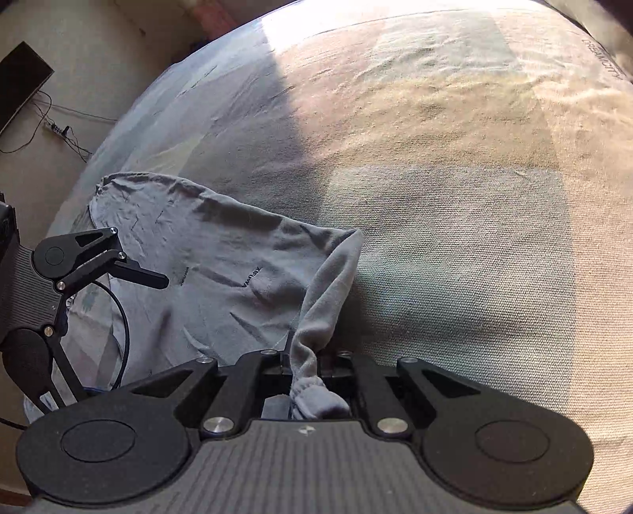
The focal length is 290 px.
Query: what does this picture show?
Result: a black robot gripper is holding a piece of grey fabric over a pastel checked cover, with another robot arm at the left.
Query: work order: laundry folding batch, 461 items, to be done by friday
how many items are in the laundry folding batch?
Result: 461 items
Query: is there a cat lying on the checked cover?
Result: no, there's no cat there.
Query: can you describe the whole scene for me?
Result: it's a wrist camera view looking down at a surface covered in a soft, multicoloured checked cloth, partly lit by bright light. a dark gripper at the bottom pinches a grey piece of fabric, and a second black robot arm reaches in from the left. in the top left there's a pale floor with a dark flat object and some cables.
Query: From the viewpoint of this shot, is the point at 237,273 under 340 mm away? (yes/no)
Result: yes
